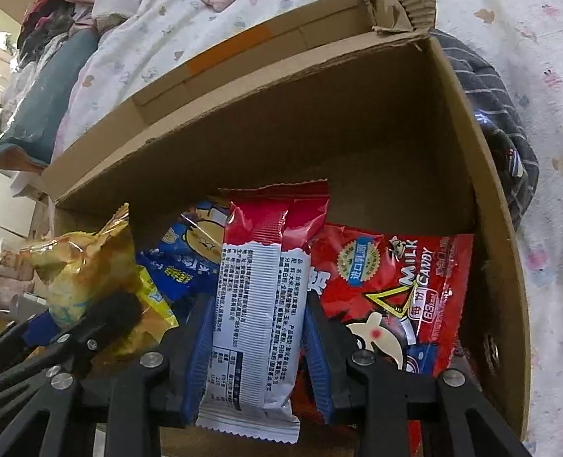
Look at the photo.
Range to the spot at pixel (158, 191)? Round it.
~22 cm.

Do you have the blue packet in sight? Reply YES or NO.
YES.

What distance is there between the spot at pixel (446, 339) and the shiny red milk candy bag at (398, 286)? Round it. If it isn't there, say "not visible".
~4 cm.

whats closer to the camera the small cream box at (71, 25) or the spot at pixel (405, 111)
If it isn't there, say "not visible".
not visible

Does this frame include the glossy red-and-white wrapper? Reply YES or NO.
YES.

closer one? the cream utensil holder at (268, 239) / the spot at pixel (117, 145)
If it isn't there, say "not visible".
not visible

What's the depth of the spot at pixel (115, 234) in this frame? Round it.
~13 cm.

